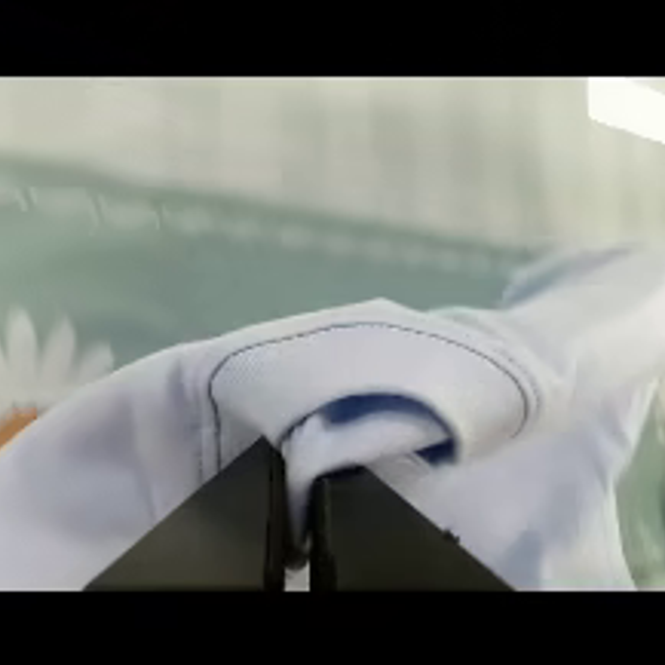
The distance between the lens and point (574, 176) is 61.9cm.
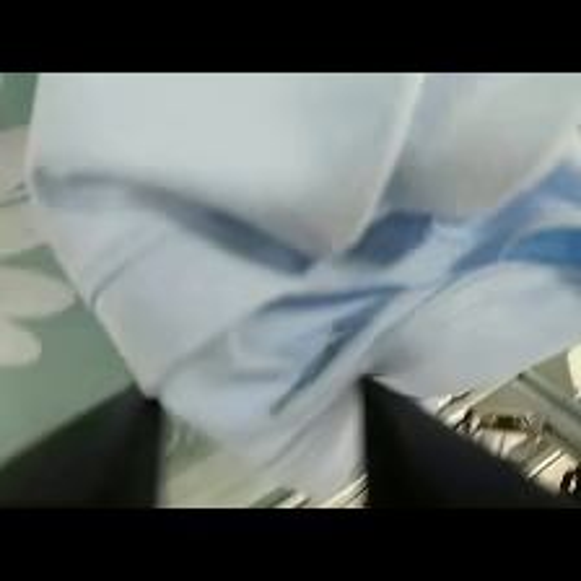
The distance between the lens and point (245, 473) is 27.4cm.
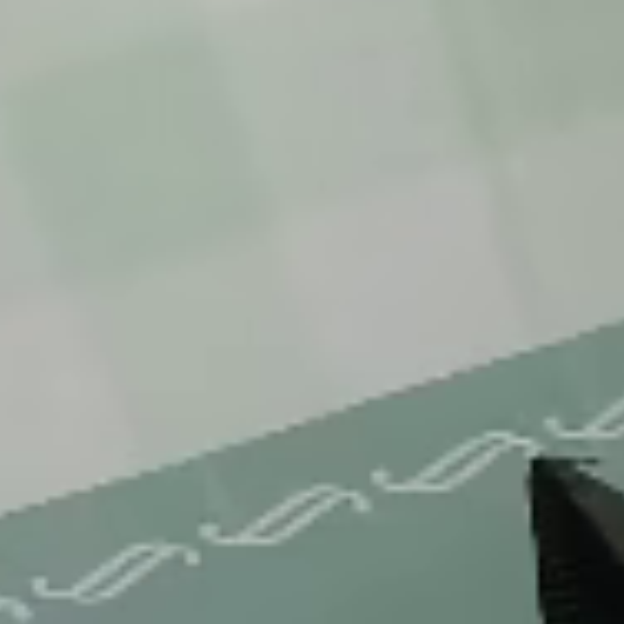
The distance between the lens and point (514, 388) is 30.7cm.
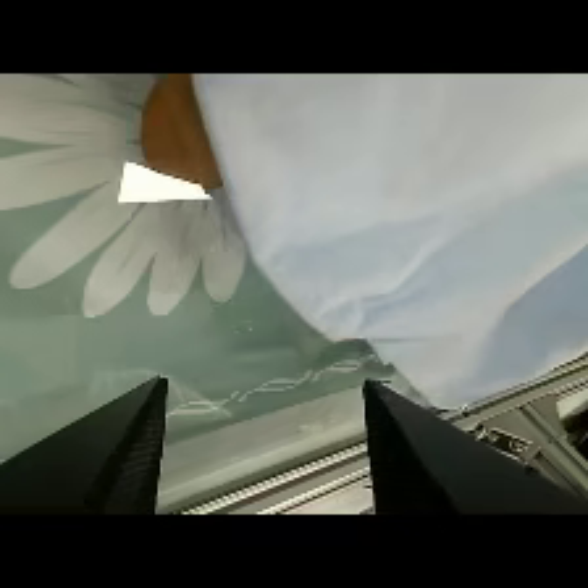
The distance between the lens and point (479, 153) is 22.4cm.
